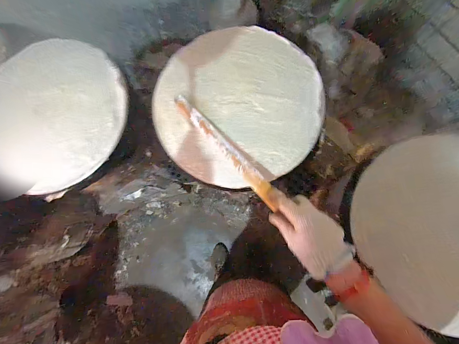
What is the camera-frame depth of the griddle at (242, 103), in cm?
47.6
